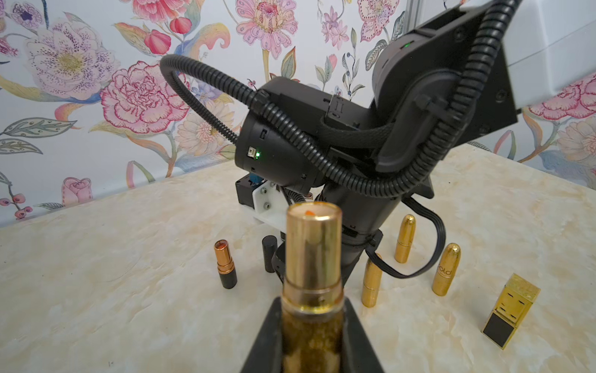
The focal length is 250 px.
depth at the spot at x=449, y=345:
27.1 centimetres
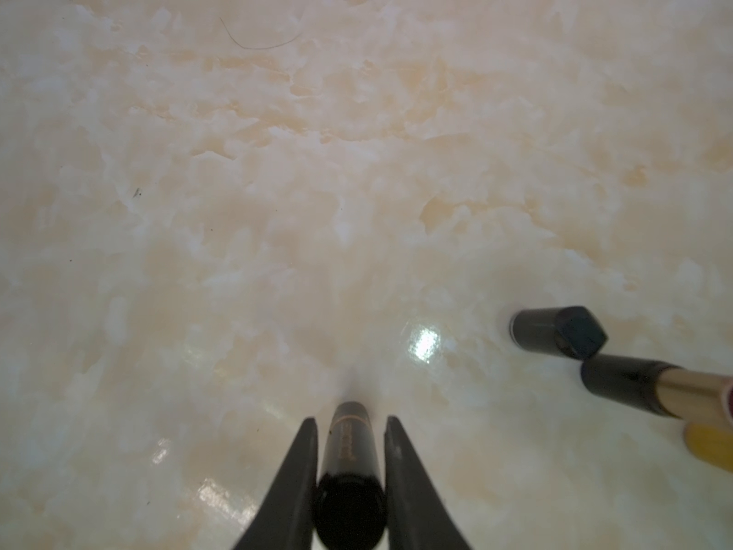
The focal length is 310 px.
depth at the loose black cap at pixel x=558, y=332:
12.9 centimetres
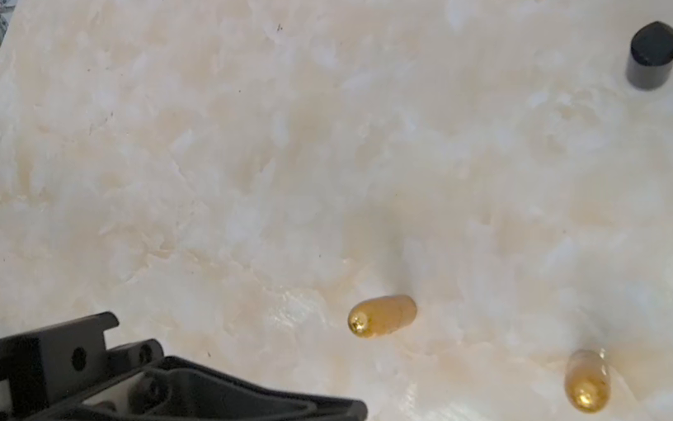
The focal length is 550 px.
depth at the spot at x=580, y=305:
30.1 centimetres
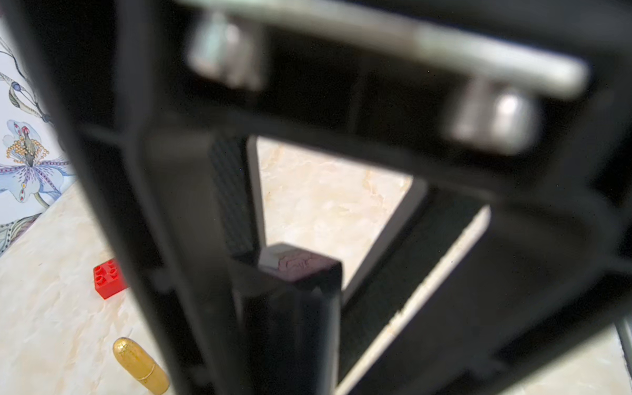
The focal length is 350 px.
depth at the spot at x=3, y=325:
37.7 centimetres
